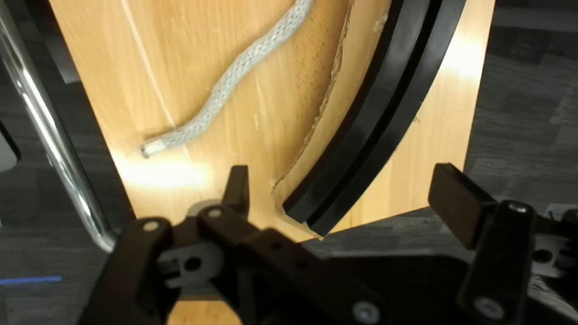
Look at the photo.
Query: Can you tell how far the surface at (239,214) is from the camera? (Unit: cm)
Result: 11.4 centimetres
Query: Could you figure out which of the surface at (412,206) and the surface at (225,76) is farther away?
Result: the surface at (412,206)
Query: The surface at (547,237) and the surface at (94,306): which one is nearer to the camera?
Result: the surface at (94,306)
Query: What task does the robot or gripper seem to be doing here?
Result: Possibly handling the rope
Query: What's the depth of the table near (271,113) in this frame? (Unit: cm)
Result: 37.9 centimetres
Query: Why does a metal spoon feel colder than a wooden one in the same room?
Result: Metal conducts heat away from your hand faster than wood does.
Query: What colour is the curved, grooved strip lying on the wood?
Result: Black
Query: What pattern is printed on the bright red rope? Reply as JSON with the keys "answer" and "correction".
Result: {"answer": null, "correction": "The rope is not bright red; it is a pale grey or whitish braided rope."}
